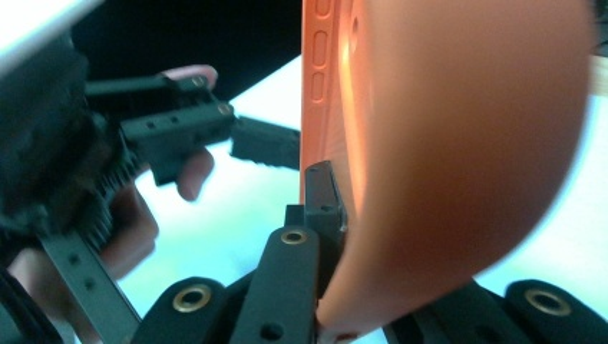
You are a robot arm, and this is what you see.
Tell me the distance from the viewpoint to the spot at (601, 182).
9.3 inches.
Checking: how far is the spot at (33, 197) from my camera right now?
4.0 inches.
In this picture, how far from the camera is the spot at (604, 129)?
10.4 inches.
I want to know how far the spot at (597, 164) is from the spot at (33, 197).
13.9 inches.
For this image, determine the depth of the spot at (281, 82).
18.7 inches.
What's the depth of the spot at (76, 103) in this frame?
4.8 inches.
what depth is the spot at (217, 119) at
5.7 inches.
